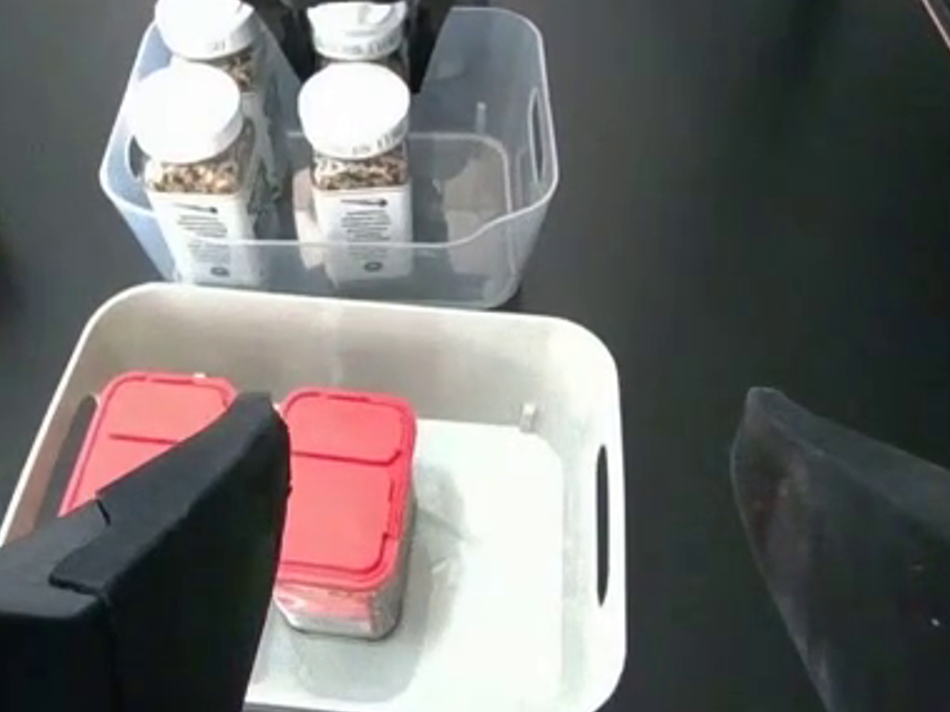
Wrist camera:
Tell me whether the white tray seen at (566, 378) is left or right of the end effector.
right
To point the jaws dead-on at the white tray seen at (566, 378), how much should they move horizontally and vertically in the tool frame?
right: 1.6 in and down: 3.3 in
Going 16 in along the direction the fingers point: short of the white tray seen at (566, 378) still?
no
